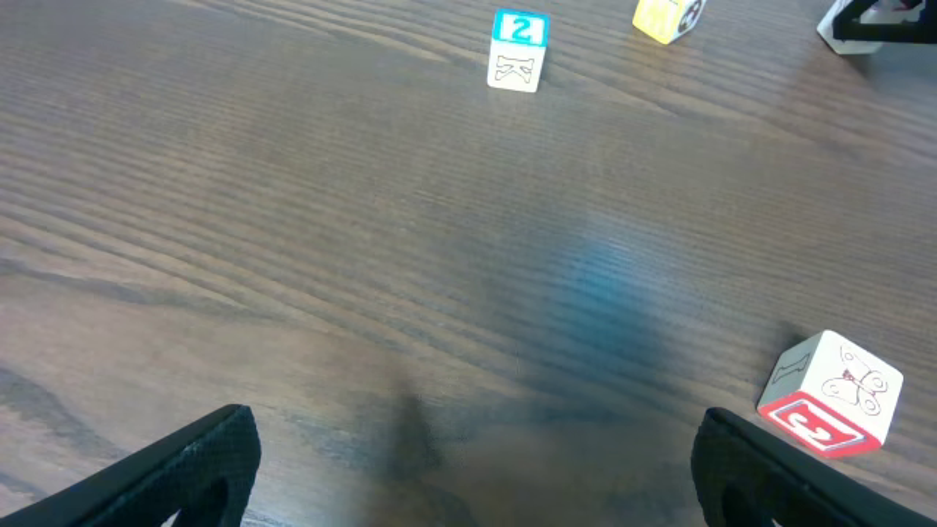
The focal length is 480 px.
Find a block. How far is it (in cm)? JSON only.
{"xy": [827, 401], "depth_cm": 16.2}
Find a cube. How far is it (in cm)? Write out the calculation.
Location: (662, 28)
Edges: (633, 21), (697, 21)
Size in the image = 697 - 633 = 64 px
Actual size ~ 4.2 cm
Depth = focal length * actual size / size in the image = 480 * 4.2 / 64 = 31.5 cm
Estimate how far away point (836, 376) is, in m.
0.167
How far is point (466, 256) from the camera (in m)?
0.218
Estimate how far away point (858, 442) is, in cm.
16.4
